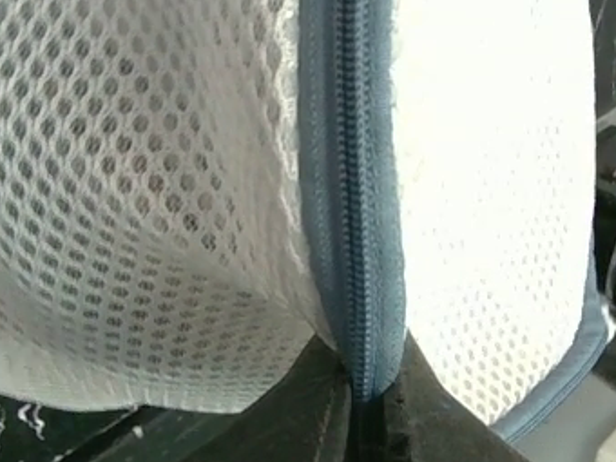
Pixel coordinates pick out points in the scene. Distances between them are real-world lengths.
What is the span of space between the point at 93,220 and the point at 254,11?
0.172ft

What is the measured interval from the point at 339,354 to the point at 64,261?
0.06 m

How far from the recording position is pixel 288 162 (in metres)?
0.11

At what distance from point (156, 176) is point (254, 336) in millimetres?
34

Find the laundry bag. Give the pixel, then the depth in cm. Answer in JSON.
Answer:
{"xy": [42, 122], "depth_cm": 13.8}

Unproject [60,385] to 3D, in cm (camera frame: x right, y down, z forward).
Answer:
(-5.3, 3.4, 17.6)

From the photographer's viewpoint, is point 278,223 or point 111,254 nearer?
point 278,223

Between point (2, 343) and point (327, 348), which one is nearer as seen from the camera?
point (327, 348)

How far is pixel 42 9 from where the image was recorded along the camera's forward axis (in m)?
0.14

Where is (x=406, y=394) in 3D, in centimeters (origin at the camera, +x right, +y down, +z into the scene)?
(1.3, 2.1, 10.2)

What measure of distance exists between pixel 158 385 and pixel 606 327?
0.12 metres

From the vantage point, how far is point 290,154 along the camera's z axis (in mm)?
106

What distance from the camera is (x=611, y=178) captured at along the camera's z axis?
0.55m

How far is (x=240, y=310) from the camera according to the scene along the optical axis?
14.1 cm

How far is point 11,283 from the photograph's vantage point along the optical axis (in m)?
0.16

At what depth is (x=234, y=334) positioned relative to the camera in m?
0.15

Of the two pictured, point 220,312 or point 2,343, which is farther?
point 2,343

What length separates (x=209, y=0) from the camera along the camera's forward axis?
114 millimetres
